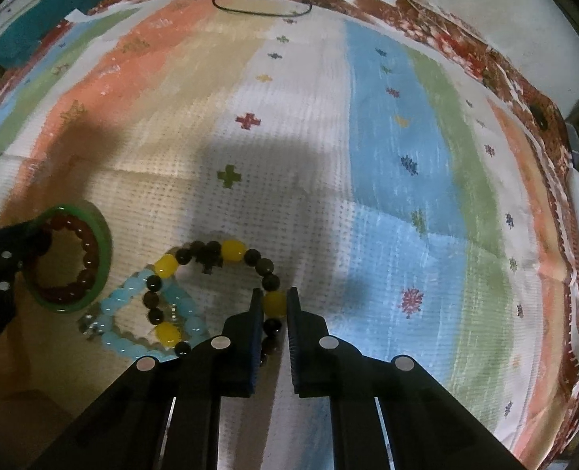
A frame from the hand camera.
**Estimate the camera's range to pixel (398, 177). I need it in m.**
0.181 metres from the camera.

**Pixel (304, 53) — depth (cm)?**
The depth is 22.3 centimetres.

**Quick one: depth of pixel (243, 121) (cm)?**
The depth is 17.2 centimetres.

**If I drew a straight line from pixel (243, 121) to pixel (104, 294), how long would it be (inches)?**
Looks like 6.3 inches.

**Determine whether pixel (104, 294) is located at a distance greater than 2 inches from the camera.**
yes

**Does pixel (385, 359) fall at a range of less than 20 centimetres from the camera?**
yes

